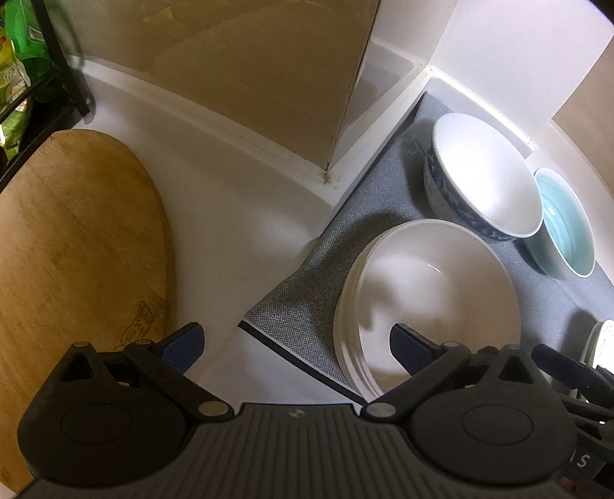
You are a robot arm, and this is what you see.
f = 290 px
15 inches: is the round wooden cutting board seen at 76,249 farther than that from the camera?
no

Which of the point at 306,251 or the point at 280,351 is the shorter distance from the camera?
Closer: the point at 280,351

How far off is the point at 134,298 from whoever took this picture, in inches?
Estimated at 5.9 inches.

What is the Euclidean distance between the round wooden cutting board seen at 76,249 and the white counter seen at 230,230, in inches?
About 4.5 inches.

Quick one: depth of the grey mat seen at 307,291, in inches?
Approximately 7.0 inches.

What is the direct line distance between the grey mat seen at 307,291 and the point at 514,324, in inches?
Best guess: 5.4 inches.

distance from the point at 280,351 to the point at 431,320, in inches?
They're about 4.1 inches apart.

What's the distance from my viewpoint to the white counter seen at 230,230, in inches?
I'd say 7.5 inches.

